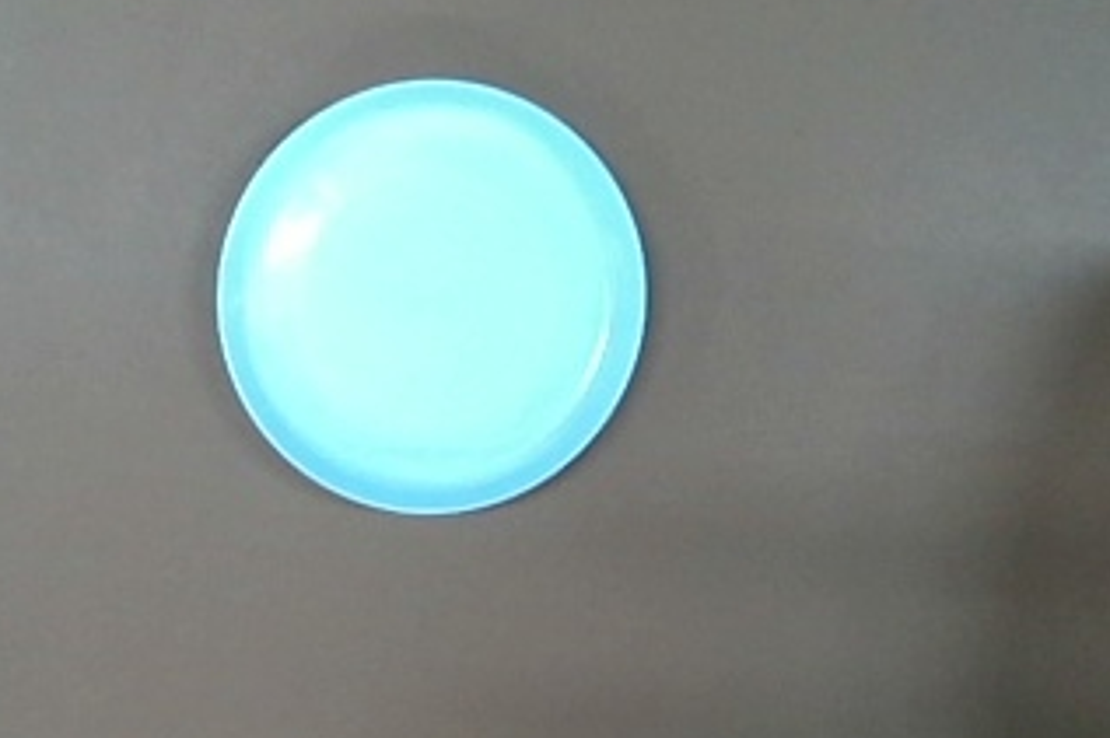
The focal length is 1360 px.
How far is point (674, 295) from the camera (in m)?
0.602
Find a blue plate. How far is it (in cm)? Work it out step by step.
Location: (435, 288)
Opposite edges: (432, 82), (432, 512)
Size in the image = 512 - 82 = 430 px
Actual size ≈ 18.5 cm
Depth = focal length × actual size / size in the image = 1360 × 18.5 / 430 = 58.5 cm
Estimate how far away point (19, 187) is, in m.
0.608
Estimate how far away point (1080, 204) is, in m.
0.587
